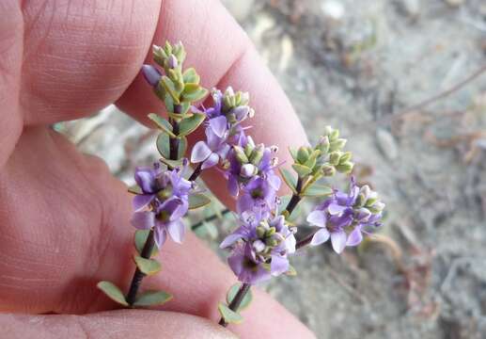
Q1. I need the width of the lavender colored bloom at (162, 202). Give it in centimeters. Roughly is fine.
A1. 1 centimeter

Q2. Can you estimate how far the flowering plant stem at (150, 234) is from the lavender colored bloom at (162, 202)?
Options: 2 centimeters | 1 centimeter
A2. 2 centimeters

Q3. Does the pebble at (386, 144) or the branch of plant at (237, 300) sit farther from the camera?
Options: the pebble | the branch of plant
A3. the pebble

Q4. Tell me the distance between the camera and the flowering plant stem at (150, 234).
Options: 8 centimeters | 20 centimeters | 12 centimeters | 31 centimeters
A4. 20 centimeters

